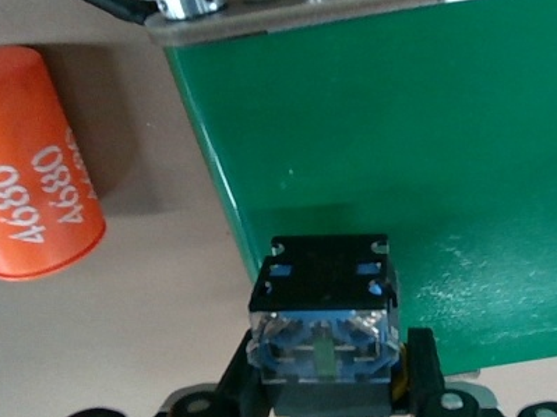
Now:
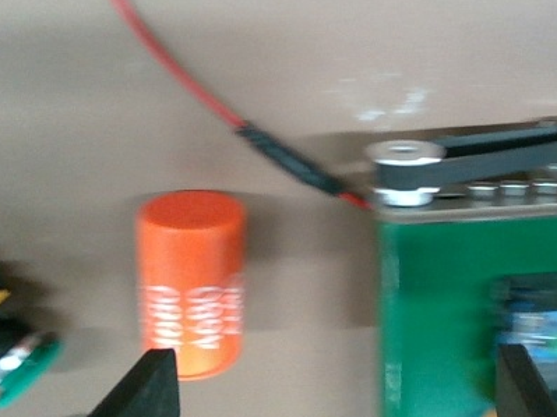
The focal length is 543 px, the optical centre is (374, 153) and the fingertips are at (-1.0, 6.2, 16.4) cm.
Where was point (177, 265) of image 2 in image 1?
out of view
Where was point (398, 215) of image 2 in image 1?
[172, 31]
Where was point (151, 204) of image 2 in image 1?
out of view
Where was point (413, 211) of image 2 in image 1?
[197, 22]
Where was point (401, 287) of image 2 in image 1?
[212, 134]
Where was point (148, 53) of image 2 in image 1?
out of view
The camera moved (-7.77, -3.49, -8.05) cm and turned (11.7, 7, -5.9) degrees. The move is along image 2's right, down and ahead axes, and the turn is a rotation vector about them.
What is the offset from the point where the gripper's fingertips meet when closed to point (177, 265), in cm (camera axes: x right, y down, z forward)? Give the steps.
In image 1: out of view, so can't triangulate
Depth by eye ≈ 23.9 cm
Right of the camera = (x − centre x) × depth / focal length = (177 − 374) × 23.9 / 543 = -8.7 cm
Down from the camera = (y − centre y) × depth / focal length = (265 − 153) × 23.9 / 543 = 4.9 cm
From the fingertips = (right, down, depth) − fingertips = (-8.7, 4.9, 23.9) − (-1.0, 6.2, 16.4) = (-7.7, -1.3, 7.5) cm
Would closing now pinch that exact spot? no
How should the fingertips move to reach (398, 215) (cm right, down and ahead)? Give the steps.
In image 1: (172, 31)
Lens distortion: small
Without the rotation = (172, 31) rotated by (-11.7, -7, 5.9) degrees = (108, 117)
Parallax in x = 108 − 398 = -290 px
Pixels from centre = 108 − 374 = -266 px
Depth = (focal length × move right − pixels from centre × move ahead) / parallax = (543 × (-7.77) − (-266) × (-8.05)) / (-290) = (-4219.11 − 2141.3) / (-290) = -6360.41 / (-290) = 21.9 cm
Right of the camera = (x − centre x) × depth / focal length = (398 − 374) × 21.9 / 543 = 1.0 cm
Down from the camera = (y − centre y) × depth / focal length = (215 − 153) × 21.9 / 543 = 2.5 cm
From the fingertips = (right, down, depth) − fingertips = (1.0, 2.5, 21.9) − (-1.0, 6.2, 16.4) = (2.0, -3.7, 5.5) cm
Would closing now pinch that exact spot? no
